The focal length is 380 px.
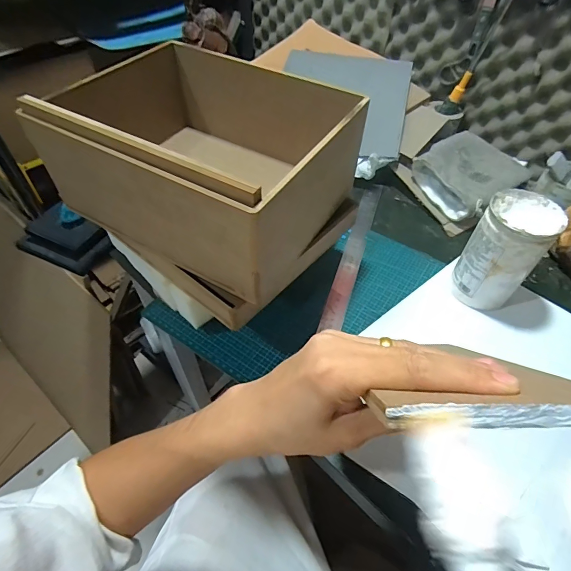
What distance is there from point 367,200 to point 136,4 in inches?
24.29

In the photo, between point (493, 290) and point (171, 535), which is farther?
point (171, 535)

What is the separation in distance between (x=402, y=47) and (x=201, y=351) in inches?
25.59

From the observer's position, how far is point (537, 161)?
64.2 centimetres

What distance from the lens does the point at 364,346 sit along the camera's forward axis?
202 mm

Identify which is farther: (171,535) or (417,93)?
(417,93)

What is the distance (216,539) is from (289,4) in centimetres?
98.2

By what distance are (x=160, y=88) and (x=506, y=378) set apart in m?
0.471

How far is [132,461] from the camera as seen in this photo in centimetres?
28.9

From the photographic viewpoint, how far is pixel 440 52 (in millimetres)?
648

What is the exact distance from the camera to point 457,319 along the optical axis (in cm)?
47.6

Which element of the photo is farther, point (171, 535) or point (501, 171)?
point (501, 171)

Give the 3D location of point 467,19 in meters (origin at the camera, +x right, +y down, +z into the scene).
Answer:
(0.283, -0.414, 0.587)

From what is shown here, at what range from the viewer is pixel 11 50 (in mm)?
643

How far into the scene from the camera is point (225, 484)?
21.11 inches

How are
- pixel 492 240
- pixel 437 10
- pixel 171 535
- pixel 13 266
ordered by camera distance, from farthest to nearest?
1. pixel 13 266
2. pixel 437 10
3. pixel 171 535
4. pixel 492 240

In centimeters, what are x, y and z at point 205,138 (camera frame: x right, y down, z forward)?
(-10.7, -19.6, 50.1)

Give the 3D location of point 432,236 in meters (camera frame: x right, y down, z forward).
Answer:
(0.218, -0.073, 0.558)

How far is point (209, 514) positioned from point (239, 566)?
0.073 metres

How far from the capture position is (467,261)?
17.75 inches

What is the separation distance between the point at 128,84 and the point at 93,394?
0.724 metres

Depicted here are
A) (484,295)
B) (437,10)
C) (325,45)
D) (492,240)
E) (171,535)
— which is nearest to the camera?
(492,240)

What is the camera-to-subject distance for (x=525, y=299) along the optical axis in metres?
0.484
